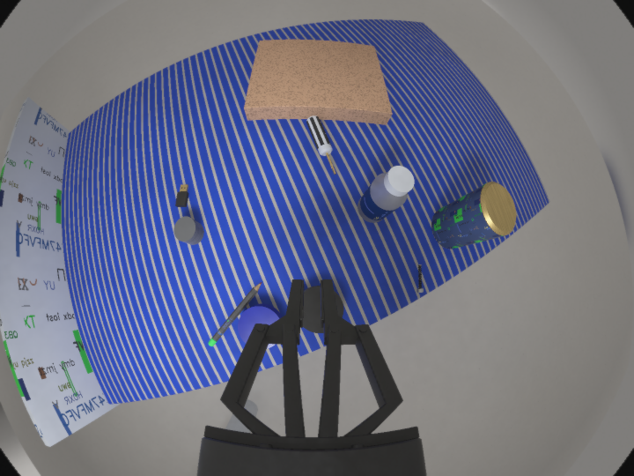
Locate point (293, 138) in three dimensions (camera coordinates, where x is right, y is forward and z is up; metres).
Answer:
(-0.036, 0.340, 0.152)

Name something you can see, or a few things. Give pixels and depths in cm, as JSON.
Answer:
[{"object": "screwdriver", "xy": [320, 137], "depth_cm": 32.0}, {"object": "box", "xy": [317, 82], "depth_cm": 32.6}, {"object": "bolt", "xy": [420, 279], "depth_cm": 30.9}, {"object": "bottle", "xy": [386, 194], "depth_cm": 24.2}, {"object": "pencil", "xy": [234, 315], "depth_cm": 28.2}, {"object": "cylinder", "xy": [256, 316], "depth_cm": 26.4}]

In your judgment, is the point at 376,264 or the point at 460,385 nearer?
the point at 376,264

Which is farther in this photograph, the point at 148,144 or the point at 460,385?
the point at 460,385

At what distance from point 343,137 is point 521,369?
1625mm

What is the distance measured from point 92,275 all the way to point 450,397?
1.391m

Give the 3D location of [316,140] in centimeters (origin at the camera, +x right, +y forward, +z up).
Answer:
(-0.1, 32.4, 14.2)

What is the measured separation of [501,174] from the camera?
367 mm

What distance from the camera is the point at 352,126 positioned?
1.154 feet

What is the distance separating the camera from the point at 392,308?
0.306m

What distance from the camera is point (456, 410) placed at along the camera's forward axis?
0.831m

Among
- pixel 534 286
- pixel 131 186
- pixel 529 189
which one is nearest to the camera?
pixel 131 186

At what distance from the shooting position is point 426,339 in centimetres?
89.0

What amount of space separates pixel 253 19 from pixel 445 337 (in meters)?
2.340

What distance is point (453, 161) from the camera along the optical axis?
14.09 inches

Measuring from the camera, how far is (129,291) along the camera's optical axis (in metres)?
0.279

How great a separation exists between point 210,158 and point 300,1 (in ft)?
6.853

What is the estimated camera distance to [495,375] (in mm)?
874
